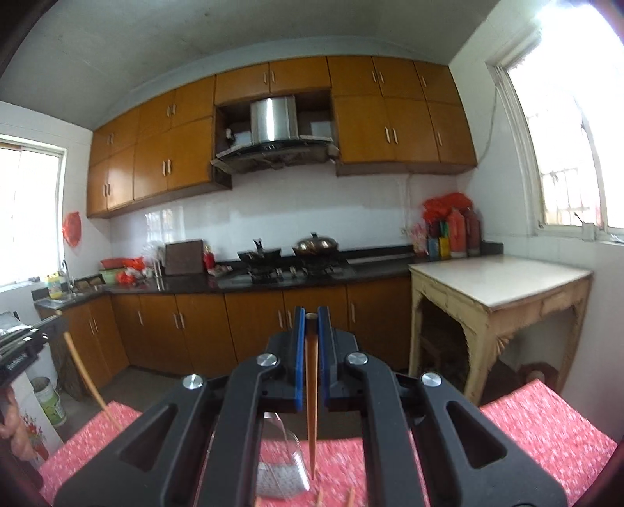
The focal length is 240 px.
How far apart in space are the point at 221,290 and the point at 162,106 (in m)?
1.65

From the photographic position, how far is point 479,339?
1.940 ft

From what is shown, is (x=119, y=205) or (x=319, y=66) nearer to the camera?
(x=319, y=66)

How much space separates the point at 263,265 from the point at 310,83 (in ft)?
4.48

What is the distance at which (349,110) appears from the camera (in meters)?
1.44

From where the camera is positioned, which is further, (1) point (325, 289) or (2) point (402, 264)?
(2) point (402, 264)

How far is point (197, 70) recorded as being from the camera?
4.667 feet

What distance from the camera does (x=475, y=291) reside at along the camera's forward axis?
685 millimetres

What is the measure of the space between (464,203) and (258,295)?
1671 millimetres

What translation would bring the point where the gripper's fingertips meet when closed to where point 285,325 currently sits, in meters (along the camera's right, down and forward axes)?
(-0.156, 0.390, 1.269)

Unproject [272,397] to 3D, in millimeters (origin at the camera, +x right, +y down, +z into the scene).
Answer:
(-12, 43, 63)

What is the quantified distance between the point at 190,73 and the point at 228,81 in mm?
448

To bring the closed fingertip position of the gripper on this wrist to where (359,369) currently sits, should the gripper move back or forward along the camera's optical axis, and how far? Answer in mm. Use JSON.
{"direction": "back", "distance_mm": 59}

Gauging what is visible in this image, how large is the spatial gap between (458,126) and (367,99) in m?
0.75

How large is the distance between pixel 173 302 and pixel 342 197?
1.48m

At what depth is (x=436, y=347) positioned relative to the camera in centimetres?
97.7

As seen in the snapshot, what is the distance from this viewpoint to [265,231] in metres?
1.91

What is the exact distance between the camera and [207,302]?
1.40 metres

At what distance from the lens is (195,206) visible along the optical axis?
75.28 inches

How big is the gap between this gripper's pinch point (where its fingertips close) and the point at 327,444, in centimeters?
42.8

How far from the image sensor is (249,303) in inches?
54.61

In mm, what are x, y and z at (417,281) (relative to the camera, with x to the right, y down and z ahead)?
(571, 144, 1197)

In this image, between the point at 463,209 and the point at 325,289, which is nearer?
the point at 325,289

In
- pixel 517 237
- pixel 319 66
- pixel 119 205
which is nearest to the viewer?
pixel 517 237

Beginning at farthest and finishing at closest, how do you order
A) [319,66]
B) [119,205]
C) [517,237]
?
[119,205], [319,66], [517,237]

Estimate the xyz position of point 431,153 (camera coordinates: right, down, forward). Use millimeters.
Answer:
(862, -720, 1452)

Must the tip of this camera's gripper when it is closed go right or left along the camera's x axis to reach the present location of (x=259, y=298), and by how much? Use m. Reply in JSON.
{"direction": "left", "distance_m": 0.305}
